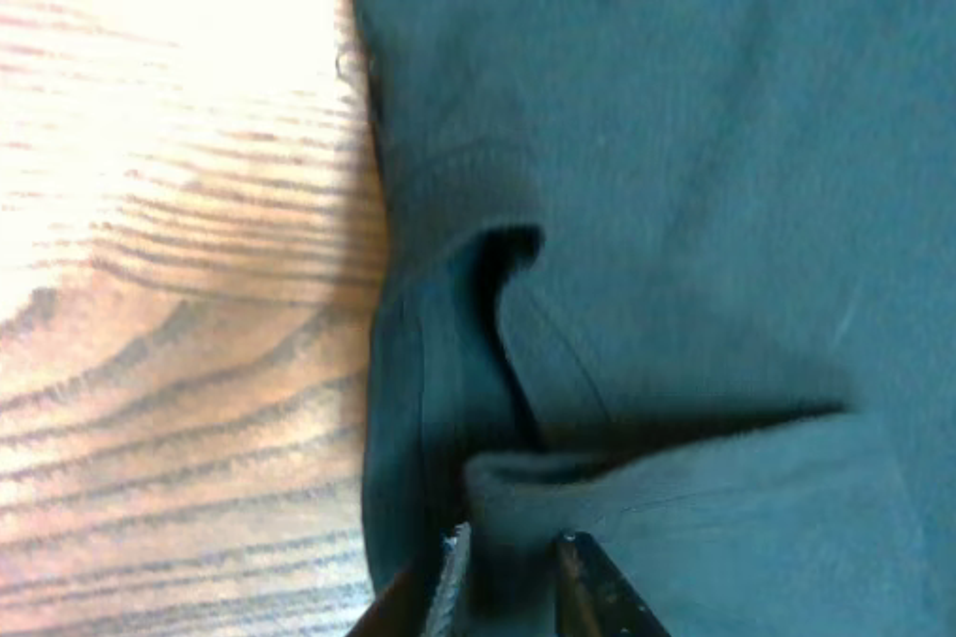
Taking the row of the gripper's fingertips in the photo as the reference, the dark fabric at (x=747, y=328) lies above it.
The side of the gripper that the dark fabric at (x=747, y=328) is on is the right.
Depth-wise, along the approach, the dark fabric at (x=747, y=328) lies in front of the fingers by 0.084 m.
